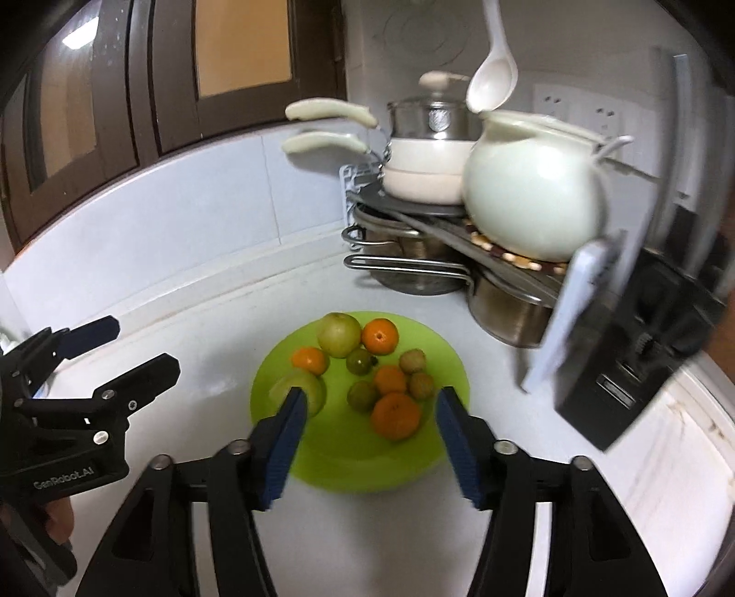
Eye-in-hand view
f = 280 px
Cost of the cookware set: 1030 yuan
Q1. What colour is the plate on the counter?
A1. The plate is bright green.

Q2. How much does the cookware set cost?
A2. The cookware set costs 1030 yuan.

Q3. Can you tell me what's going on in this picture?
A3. Black gripper jaws reach towards a plate of assorted fruit on a white kitchen counter, with pots stacked on a rack and a dark knife holder behind.

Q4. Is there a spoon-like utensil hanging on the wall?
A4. Yes, there is.

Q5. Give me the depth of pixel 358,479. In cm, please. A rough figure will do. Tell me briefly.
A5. Approximately 20 cm.

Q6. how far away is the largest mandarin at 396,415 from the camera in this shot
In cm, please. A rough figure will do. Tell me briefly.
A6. Around 23 cm.

